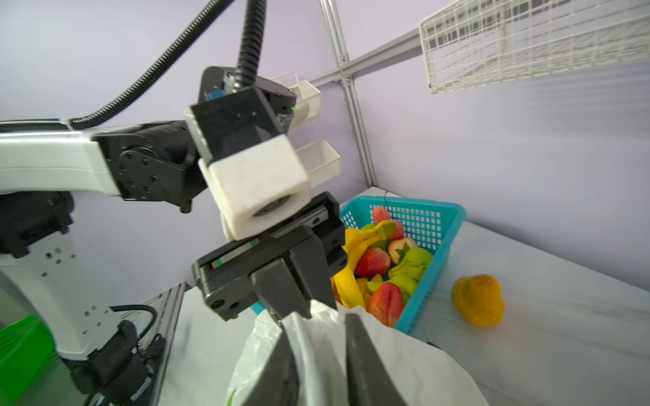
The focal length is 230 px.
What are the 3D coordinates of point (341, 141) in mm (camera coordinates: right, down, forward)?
(73, -182, 812)

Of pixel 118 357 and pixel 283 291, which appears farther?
pixel 118 357

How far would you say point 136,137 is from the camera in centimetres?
18.0

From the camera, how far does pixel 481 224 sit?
524 mm

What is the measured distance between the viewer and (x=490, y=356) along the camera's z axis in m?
0.302

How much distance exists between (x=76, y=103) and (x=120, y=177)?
546 mm

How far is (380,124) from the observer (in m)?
0.715

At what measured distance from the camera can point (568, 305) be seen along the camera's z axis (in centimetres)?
32.1

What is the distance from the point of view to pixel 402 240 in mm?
466

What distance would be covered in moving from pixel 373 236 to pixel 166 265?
2.075 feet

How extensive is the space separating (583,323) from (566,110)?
0.888 feet

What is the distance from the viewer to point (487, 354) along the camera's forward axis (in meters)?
0.305

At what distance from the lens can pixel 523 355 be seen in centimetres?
29.1

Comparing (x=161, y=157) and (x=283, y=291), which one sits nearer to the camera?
(x=283, y=291)

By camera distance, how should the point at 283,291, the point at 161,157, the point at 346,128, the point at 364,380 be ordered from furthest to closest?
the point at 346,128 > the point at 161,157 > the point at 283,291 > the point at 364,380

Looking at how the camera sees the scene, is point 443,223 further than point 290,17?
No

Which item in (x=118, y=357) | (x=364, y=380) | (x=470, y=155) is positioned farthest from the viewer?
(x=470, y=155)

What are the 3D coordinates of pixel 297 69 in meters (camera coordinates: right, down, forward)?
(-0.071, -0.364, 0.698)

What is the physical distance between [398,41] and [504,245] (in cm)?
44.8

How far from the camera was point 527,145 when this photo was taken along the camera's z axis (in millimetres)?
380

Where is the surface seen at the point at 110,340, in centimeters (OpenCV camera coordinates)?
(-34.6, 22.2, 37.5)

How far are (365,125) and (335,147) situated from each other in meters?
0.123

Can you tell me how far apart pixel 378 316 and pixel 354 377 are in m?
0.282
